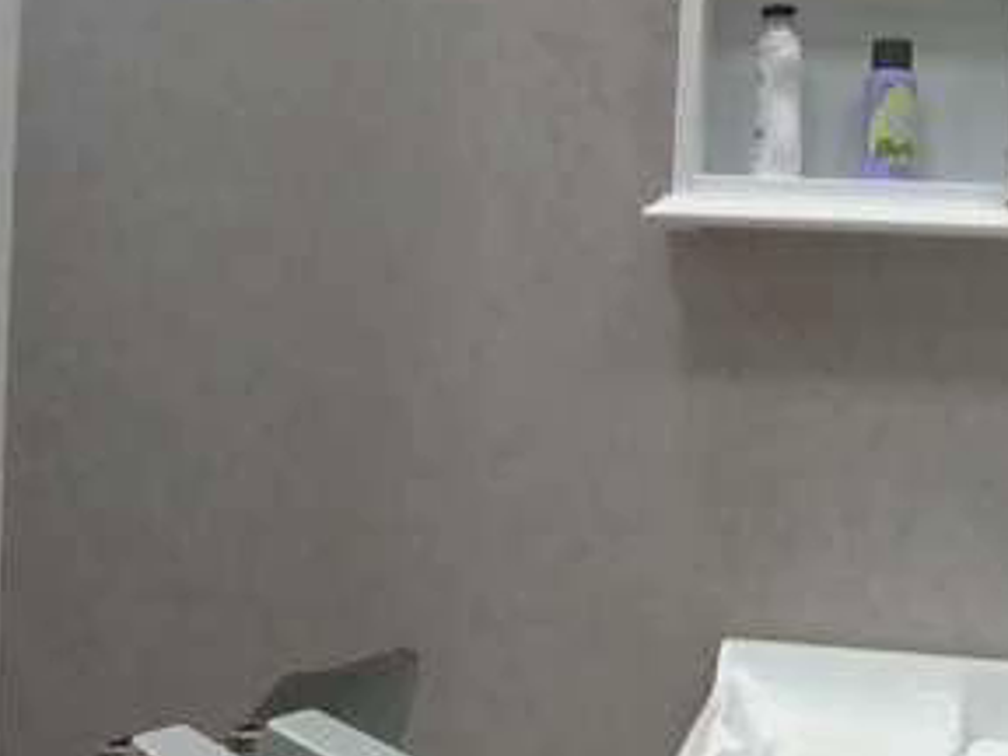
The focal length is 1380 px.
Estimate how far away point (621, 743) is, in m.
1.26
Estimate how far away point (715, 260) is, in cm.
122.9
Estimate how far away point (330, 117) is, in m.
1.28
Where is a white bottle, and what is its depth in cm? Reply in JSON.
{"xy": [778, 127], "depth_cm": 114.1}
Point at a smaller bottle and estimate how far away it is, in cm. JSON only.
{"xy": [894, 110], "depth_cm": 112.5}
